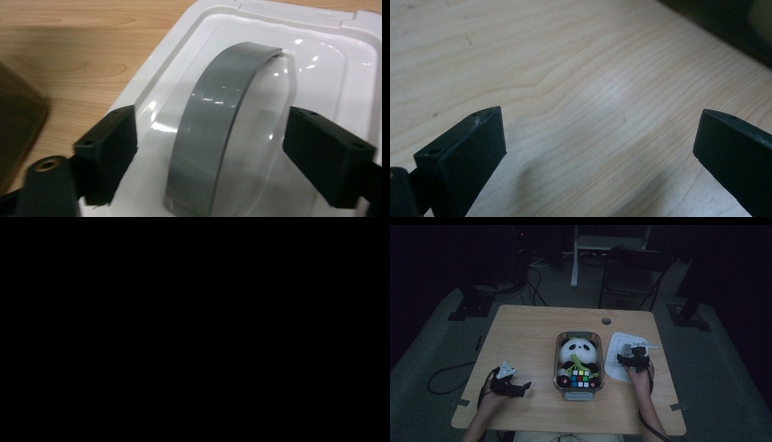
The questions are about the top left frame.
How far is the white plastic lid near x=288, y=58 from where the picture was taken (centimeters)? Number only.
14.9
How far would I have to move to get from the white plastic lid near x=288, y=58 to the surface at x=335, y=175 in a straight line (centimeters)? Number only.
10.7
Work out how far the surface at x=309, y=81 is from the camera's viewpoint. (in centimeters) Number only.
13.7
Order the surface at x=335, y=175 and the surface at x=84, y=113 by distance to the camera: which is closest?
surface at x=335, y=175
